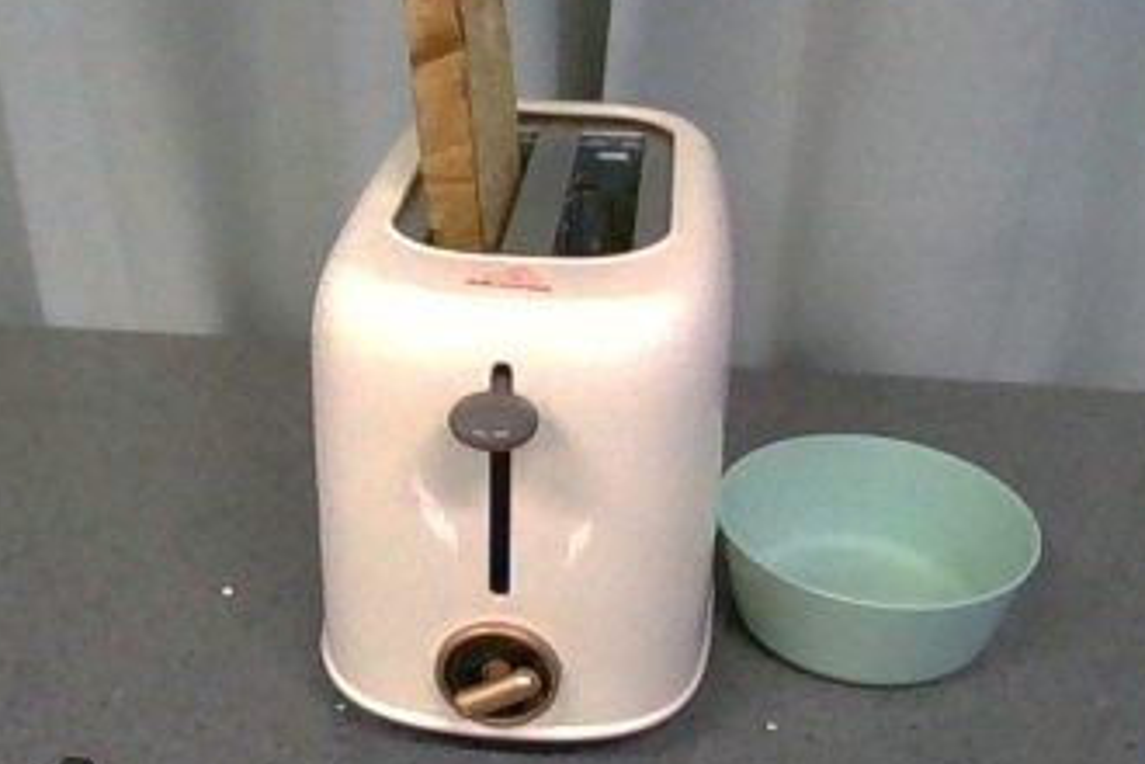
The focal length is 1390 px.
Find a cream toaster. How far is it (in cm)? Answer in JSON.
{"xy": [515, 401], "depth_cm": 37.2}
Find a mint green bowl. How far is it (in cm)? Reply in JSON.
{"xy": [879, 550], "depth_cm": 57.4}
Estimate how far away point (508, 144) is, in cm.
48.8
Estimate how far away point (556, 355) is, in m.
0.380
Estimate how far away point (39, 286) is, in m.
0.753
